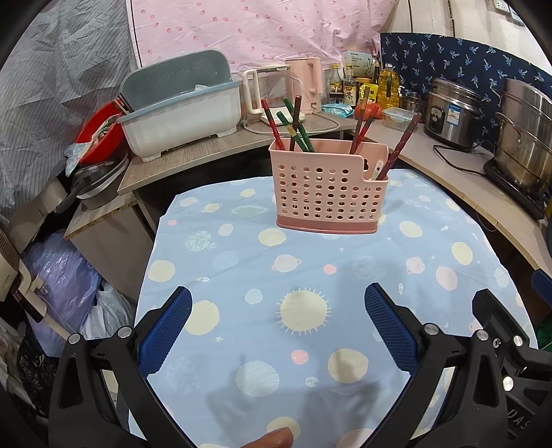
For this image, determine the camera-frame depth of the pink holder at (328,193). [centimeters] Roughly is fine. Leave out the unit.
32

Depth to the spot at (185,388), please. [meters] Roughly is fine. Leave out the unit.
0.18

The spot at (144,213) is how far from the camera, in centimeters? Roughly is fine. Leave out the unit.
60

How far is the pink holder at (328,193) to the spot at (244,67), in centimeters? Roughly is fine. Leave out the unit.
77

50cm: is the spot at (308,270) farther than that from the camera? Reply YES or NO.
NO.

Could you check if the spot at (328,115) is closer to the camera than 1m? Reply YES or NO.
YES.

